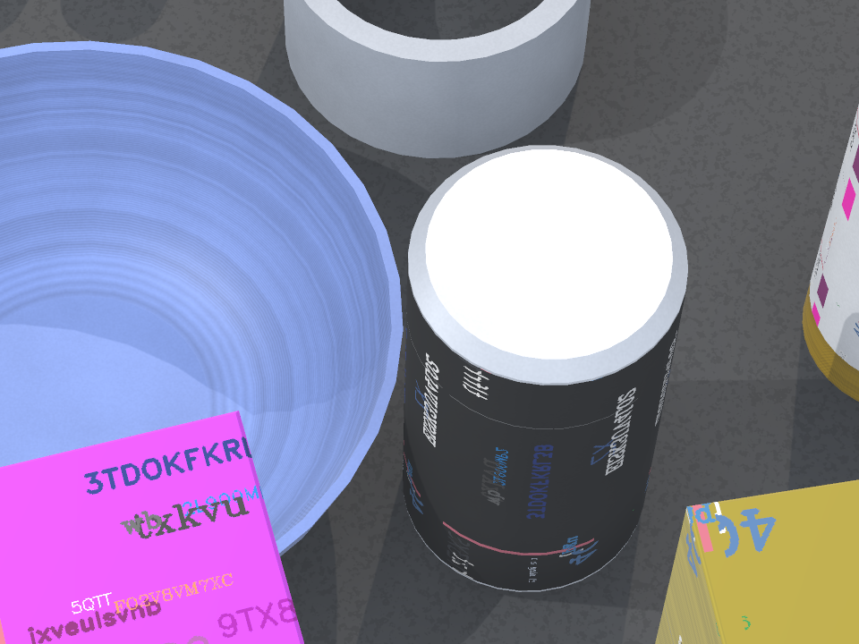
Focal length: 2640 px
Question: How far off is the spot at pixel (x=250, y=187) from whoever took this picture in cm? No need to be exact. Format: JSON
Answer: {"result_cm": 74}

Question: Is it the case that the can located at (x=537, y=362) is closer to the camera than the spot at pixel (x=301, y=8)? Format: JSON
Answer: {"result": true}

Question: Is it the case that the spot at pixel (x=761, y=537) lies farther from the camera than the spot at pixel (x=829, y=369)? Format: JSON
Answer: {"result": false}

Question: Distance, the spot at pixel (x=310, y=511) to the can located at (x=537, y=362) in cm? No need to be exact. Format: JSON
Answer: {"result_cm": 9}

Question: What's the depth to the spot at pixel (x=310, y=511) in cm? No need to be exact. Format: JSON
Answer: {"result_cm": 66}

Question: Range to the spot at pixel (x=416, y=404) in cm? No need to be exact. Format: JSON
Answer: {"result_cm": 65}

Question: Estimate the distance between the camera and the spot at pixel (x=309, y=171). (in cm) No need to be exact. Format: JSON
Answer: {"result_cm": 72}

